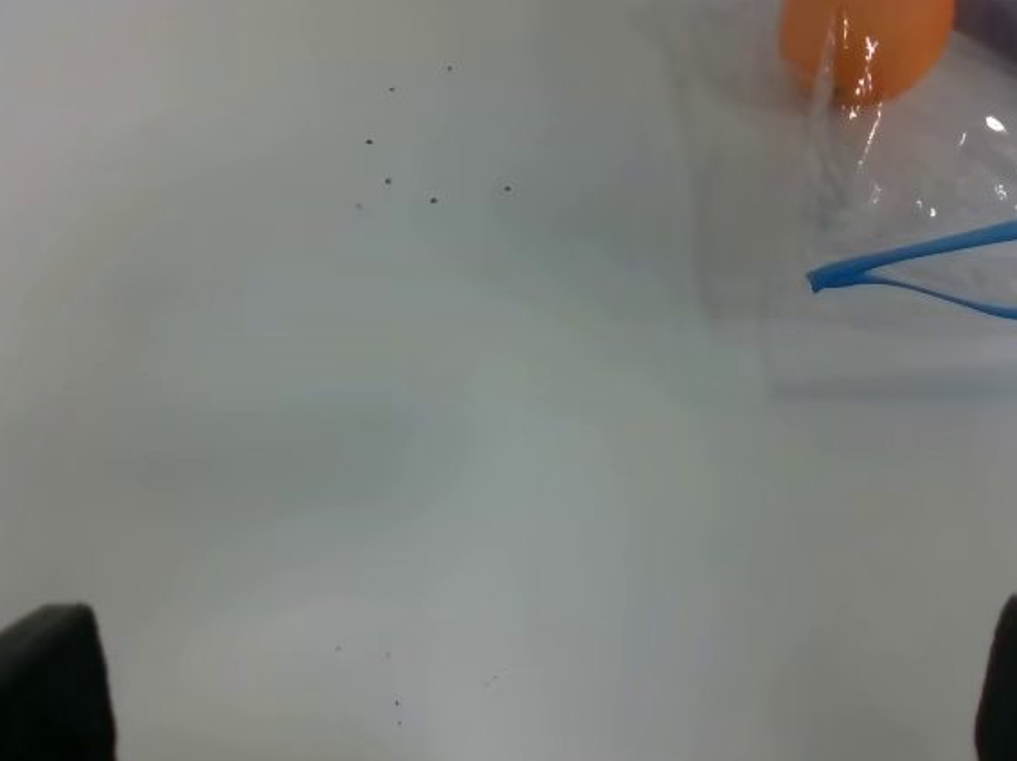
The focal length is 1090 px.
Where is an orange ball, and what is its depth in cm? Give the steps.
Pixel: (868, 27)
Endpoints: (780, 40), (947, 40)
Size in the image = 947 − 780 = 167 px
True size ≈ 6.6 cm
Distance from the camera = focal length × true size / size in the image = 1090 × 6.6 / 167 = 43.1 cm
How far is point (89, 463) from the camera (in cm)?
39.4
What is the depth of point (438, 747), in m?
0.364
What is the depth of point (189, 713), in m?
0.366
